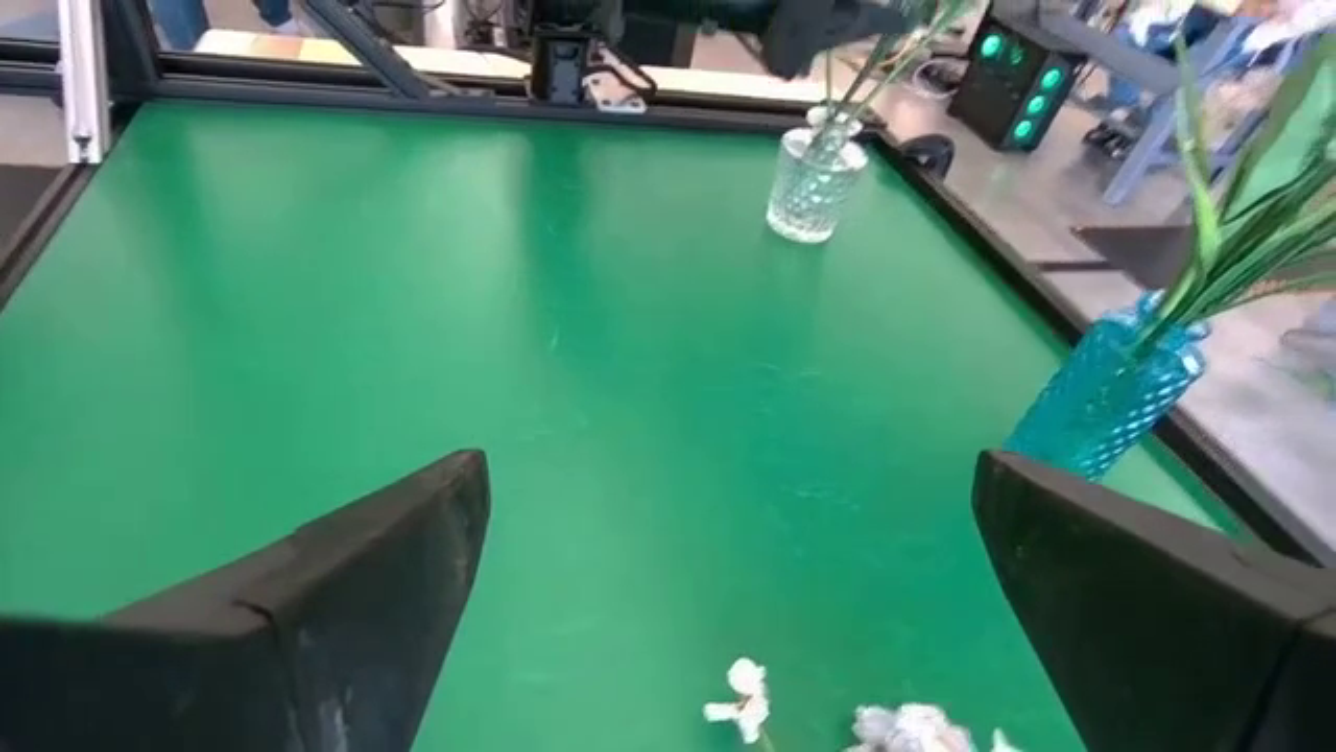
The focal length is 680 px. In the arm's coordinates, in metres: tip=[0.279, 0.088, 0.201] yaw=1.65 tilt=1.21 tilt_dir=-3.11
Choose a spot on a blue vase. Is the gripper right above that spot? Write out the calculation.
Blue vase: at (1119, 383)
Spot straight below the gripper: below the picture
Gap right in the picture ≈ 0.245 m
Gap up in the picture ≈ 0.191 m
Picture right, in the arm's axes = (cos(yaw), sin(yaw)) = (cos(1.65), sin(1.65)) = (-0.079, 0.997)
Picture up, in the arm's axes = (-sin(yaw), cos(yaw)) = (-0.997, -0.079)
Move = gap right × picture right + gap up × picture up = 0.245 × (-0.079, 0.997) + 0.191 × (-0.997, -0.079) = (-0.210, 0.229) m
Target = tip + move = (0.279, 0.088) + (-0.210, 0.229) = (0.069, 0.317) m
Distance to move = √((-0.210)² + 0.229²) = 0.311 m
Lined up (within 0.02 m)? 0.311 ≥ 0.02, so no
